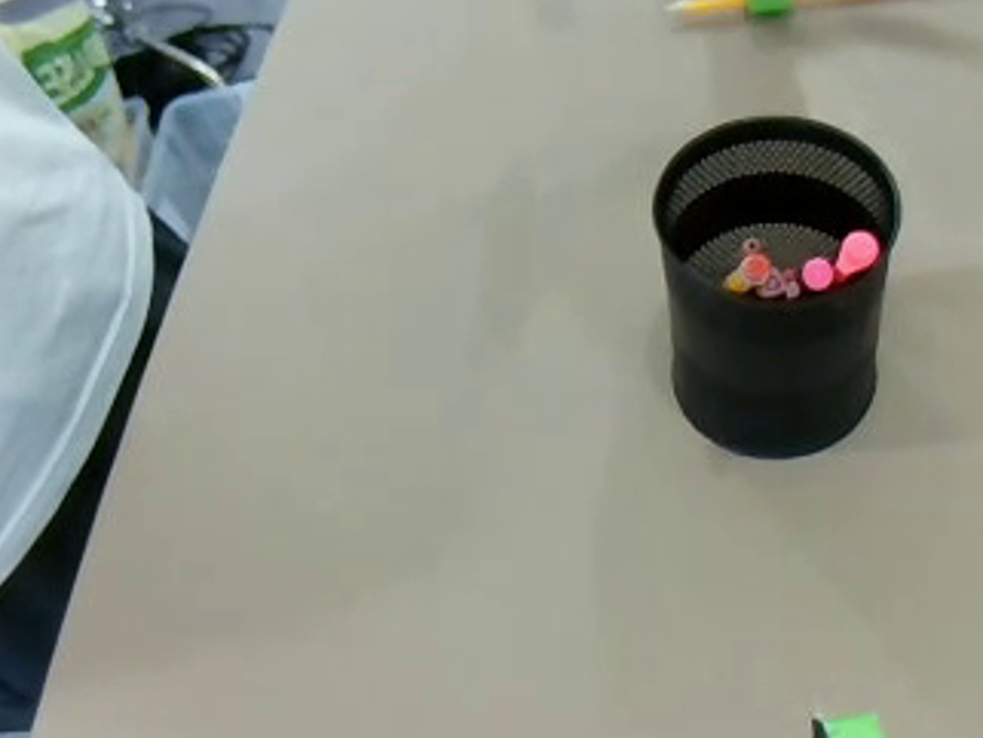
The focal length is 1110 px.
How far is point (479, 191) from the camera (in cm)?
51.7
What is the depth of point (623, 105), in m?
0.53
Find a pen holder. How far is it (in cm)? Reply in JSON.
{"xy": [770, 375], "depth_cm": 37.1}
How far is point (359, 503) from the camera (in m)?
0.45
